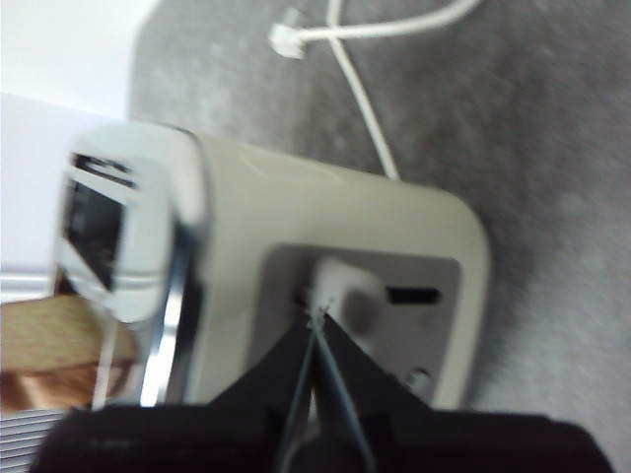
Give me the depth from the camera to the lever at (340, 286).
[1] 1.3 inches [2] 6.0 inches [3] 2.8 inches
[2]
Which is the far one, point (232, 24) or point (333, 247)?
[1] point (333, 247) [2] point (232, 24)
[2]
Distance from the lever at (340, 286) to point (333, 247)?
0.6 inches
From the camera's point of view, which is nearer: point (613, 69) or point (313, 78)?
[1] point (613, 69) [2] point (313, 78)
[1]
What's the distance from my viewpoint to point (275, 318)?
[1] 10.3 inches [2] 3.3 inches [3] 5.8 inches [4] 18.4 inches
[3]
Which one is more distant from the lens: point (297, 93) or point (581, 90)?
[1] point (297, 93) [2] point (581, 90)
[1]
